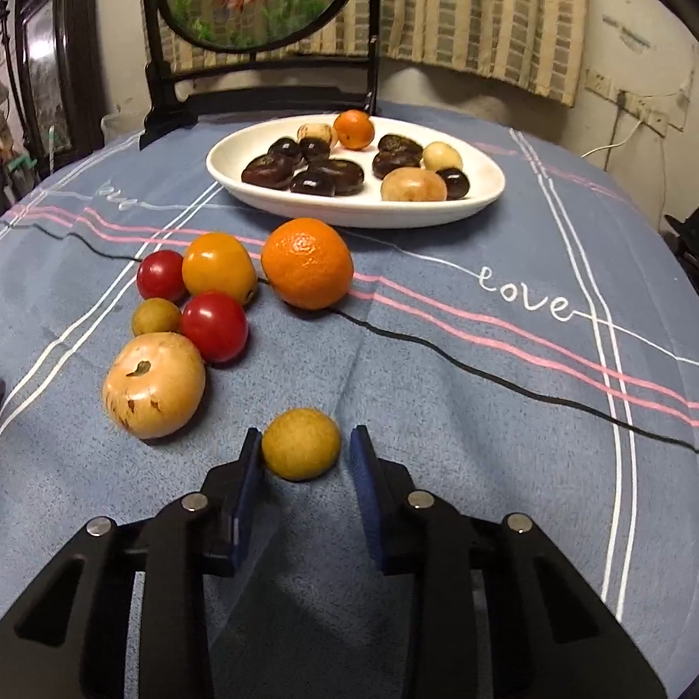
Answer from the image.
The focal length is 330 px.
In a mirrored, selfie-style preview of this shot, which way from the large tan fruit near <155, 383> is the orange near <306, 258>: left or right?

Left.

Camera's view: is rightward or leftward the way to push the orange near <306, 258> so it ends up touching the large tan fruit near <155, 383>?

Leftward.

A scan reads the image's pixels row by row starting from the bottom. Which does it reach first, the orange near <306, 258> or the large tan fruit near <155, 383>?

The large tan fruit.

